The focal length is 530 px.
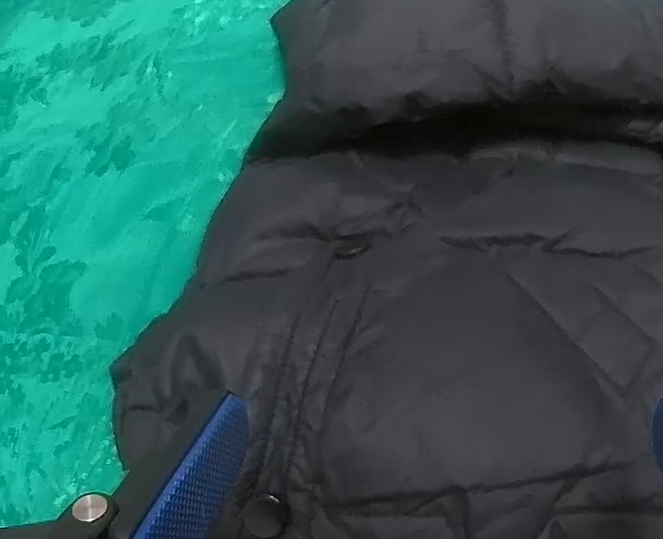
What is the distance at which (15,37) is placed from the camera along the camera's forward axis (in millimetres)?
505

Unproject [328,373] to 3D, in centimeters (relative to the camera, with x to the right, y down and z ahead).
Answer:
(-0.2, 3.3, 16.8)

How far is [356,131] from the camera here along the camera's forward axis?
26.4 centimetres

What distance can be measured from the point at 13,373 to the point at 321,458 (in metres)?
0.197

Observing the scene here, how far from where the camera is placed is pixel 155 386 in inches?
7.18

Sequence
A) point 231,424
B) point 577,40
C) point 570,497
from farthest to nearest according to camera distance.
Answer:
point 577,40 → point 570,497 → point 231,424

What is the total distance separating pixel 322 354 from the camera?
173 mm

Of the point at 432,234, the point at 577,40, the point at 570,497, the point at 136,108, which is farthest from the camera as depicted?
the point at 136,108

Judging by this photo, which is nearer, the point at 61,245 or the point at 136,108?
the point at 61,245

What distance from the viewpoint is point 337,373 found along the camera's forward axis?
0.167 meters

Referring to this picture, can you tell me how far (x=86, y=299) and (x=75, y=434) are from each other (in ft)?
0.252

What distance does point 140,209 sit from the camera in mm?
306

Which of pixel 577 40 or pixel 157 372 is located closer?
pixel 157 372

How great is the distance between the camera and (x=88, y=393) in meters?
0.234

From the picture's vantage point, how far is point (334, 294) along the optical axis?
192 mm

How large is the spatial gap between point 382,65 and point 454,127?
0.053 metres

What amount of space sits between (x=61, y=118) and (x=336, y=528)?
38.5 cm

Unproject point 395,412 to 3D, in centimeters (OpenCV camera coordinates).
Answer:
(1.8, 4.3, 15.3)

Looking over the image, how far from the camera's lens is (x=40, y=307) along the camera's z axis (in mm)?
272

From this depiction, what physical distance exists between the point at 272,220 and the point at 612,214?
152mm

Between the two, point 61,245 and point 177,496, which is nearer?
point 177,496

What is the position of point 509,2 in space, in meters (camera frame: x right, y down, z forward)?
(0.100, -0.161, 0.275)

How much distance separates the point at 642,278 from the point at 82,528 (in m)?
0.202
